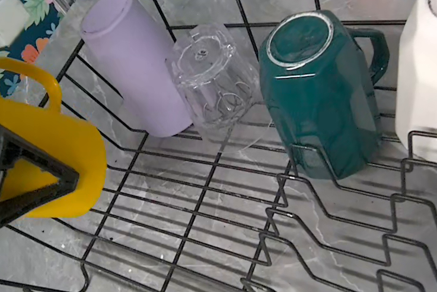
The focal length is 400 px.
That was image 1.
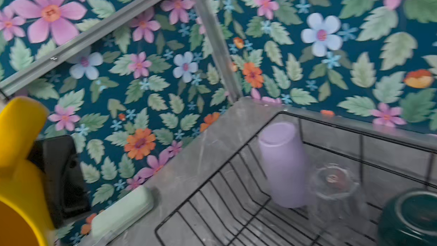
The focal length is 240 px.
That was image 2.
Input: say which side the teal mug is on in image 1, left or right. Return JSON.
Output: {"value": "right"}
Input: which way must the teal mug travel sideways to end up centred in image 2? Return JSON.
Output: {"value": "left"}
